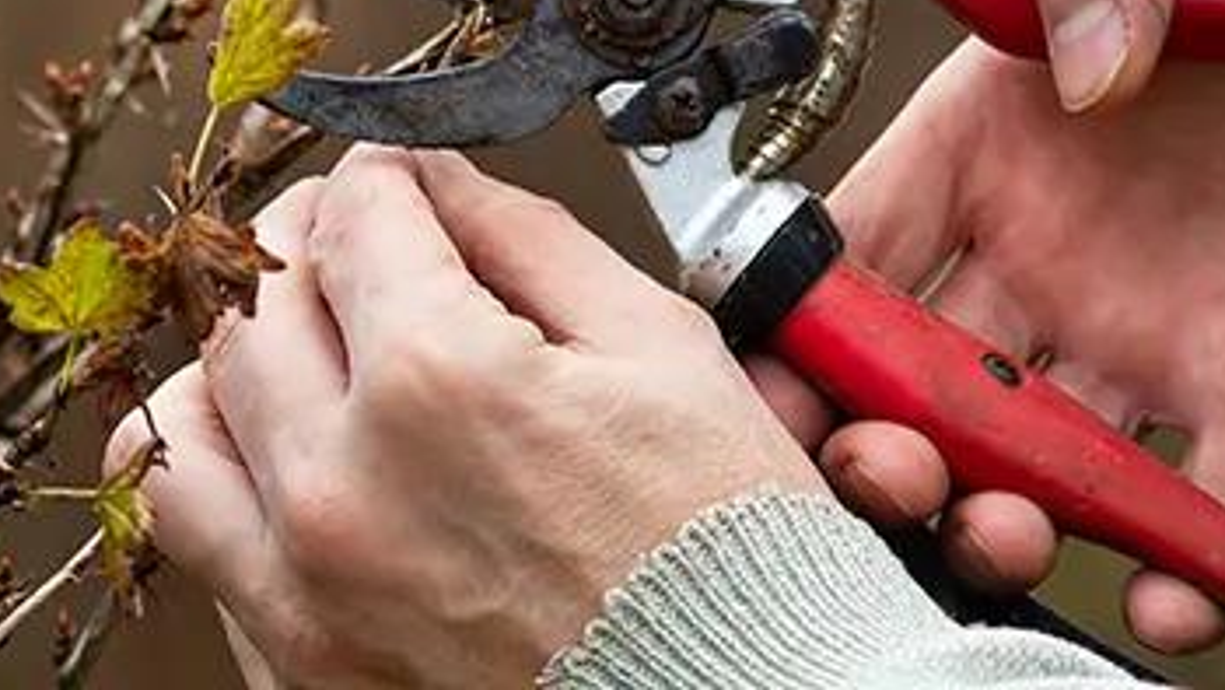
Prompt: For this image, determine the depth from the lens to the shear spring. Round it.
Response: 86 centimetres

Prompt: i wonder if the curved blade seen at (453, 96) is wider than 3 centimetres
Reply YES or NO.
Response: NO

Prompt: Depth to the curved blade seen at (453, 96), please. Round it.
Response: 83 centimetres

